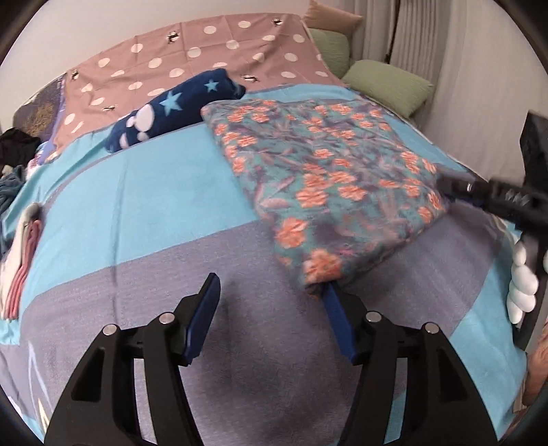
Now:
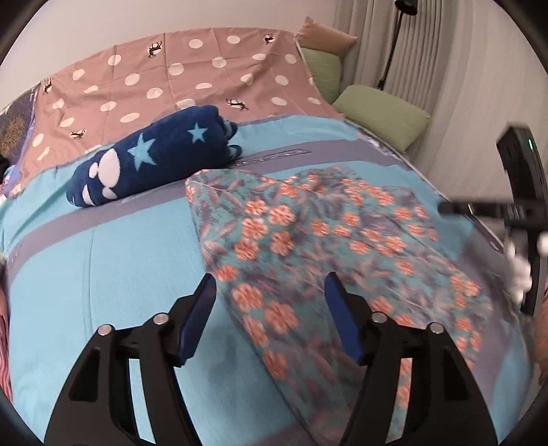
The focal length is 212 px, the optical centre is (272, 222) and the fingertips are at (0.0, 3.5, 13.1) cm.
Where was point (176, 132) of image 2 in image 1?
[196, 86]
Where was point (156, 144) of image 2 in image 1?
[182, 96]
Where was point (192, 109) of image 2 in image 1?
[207, 72]
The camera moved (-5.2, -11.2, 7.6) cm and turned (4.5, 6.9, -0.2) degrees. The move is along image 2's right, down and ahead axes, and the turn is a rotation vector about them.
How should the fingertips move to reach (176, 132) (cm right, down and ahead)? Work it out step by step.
In image 1: (196, 86)
Lens distortion: too large to triangulate
Depth: about 25.0 cm
Right of the camera: about -13.1 cm
Down from the camera: about -12.4 cm
From the fingertips = (right, down, depth) - fingertips = (-13.1, -12.4, 25.0) - (0.0, 3.5, 13.1) = (-13.1, -15.9, 11.9) cm
Would the fingertips close on that exact spot? no
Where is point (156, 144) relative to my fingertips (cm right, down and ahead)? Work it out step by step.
In image 1: (182, 96)
Lens distortion: too large to triangulate
Depth: about 25.3 cm
Right of the camera: about -16.5 cm
Down from the camera: about -11.1 cm
From the fingertips = (right, down, depth) - fingertips = (-16.5, -11.1, 25.3) - (0.0, 3.5, 13.1) = (-16.5, -14.6, 12.2) cm
Would the fingertips close on that exact spot? no
